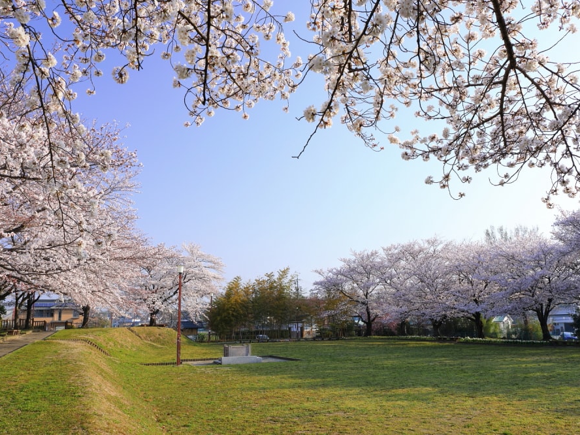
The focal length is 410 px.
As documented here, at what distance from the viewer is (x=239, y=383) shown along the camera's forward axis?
1070cm

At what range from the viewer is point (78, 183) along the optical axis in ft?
15.6

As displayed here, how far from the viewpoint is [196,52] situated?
4107 mm

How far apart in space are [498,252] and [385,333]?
1675 centimetres

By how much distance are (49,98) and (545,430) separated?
7463 millimetres

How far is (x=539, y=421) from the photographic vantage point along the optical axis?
6.30 meters

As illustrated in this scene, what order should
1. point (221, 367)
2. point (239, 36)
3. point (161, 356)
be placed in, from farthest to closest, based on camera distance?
point (161, 356) > point (221, 367) > point (239, 36)

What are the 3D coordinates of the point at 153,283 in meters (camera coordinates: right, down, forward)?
(-11.21, 5.45, 34.13)

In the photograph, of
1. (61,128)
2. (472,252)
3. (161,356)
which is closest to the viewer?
(61,128)

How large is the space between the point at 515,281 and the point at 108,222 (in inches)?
822

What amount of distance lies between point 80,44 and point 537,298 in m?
23.8

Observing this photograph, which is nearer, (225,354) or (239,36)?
(239,36)

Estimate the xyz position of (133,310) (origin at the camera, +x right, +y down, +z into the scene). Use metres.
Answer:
(-8.38, 5.00, 22.33)

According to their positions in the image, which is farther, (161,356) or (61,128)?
(161,356)

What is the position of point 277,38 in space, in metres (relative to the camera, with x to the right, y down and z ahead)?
(-0.15, -2.25, 5.19)

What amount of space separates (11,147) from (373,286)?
105ft

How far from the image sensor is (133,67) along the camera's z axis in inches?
173

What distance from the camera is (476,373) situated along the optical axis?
1163cm

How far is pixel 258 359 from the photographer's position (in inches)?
657

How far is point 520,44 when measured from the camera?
393 cm

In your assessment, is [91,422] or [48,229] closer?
[91,422]

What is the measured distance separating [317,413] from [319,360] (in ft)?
31.2

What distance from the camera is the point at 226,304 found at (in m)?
35.8
